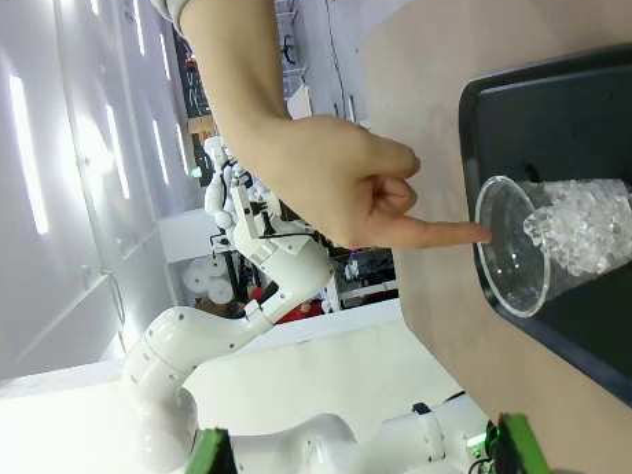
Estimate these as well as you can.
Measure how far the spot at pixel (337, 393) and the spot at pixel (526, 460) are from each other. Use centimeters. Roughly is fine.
That's roughly 193 cm.
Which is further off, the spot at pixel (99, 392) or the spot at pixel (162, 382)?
My answer is the spot at pixel (99, 392).
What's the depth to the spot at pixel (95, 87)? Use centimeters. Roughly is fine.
About 455 cm.
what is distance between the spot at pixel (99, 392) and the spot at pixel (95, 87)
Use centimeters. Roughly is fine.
About 367 cm, straight-line.
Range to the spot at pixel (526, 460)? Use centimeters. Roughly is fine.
The depth is 10 cm.
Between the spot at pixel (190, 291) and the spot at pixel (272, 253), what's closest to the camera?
Pretty sure it's the spot at pixel (272, 253).
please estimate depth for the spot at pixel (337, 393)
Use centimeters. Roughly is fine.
The spot at pixel (337, 393) sits about 194 cm away.
